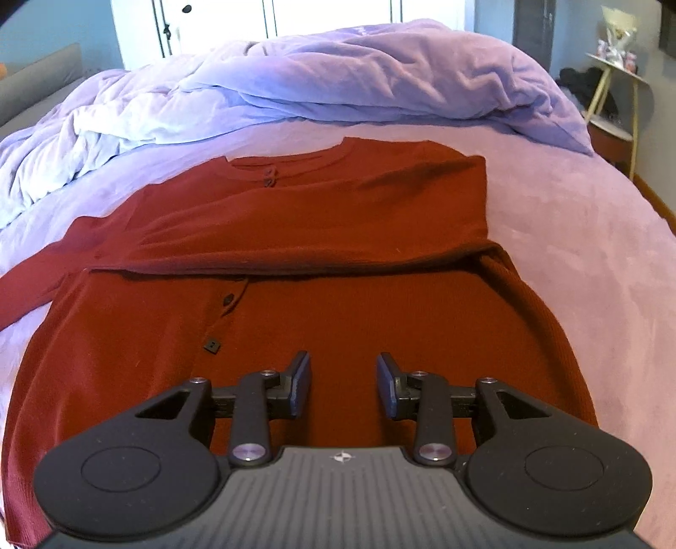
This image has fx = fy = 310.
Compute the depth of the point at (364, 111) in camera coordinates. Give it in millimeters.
469

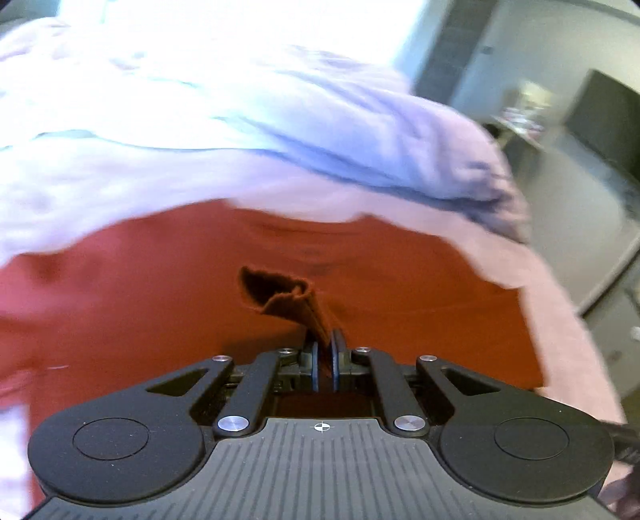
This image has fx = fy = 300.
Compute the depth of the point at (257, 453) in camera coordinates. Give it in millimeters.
51

